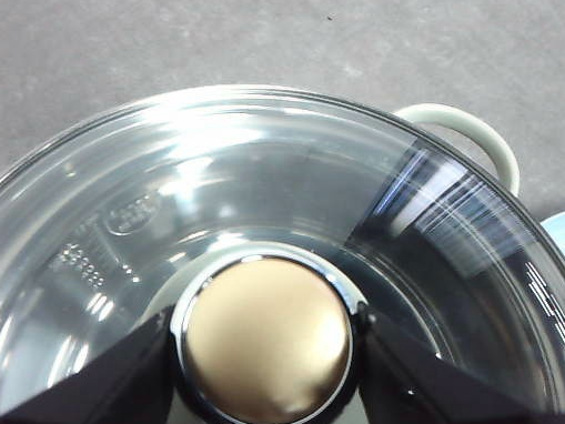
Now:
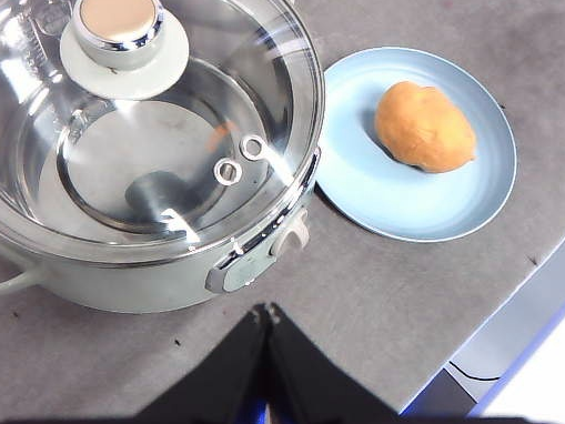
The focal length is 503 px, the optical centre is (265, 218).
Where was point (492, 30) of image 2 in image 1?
out of view
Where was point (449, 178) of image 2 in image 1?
out of view
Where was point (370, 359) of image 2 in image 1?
out of view
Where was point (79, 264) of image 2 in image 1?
out of view
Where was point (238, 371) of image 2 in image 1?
on the gripper
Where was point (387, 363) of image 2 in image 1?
out of view
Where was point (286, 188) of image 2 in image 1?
out of view
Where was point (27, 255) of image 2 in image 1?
out of view
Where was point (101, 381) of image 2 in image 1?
out of view
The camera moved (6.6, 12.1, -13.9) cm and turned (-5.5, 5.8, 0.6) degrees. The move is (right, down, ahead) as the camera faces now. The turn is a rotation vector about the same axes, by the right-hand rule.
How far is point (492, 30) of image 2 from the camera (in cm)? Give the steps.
Same point in image 1: out of view, so can't triangulate
Estimated depth ~ 54.3 cm
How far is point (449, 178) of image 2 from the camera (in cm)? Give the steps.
Same point in image 1: out of view, so can't triangulate
Estimated depth ~ 46.3 cm
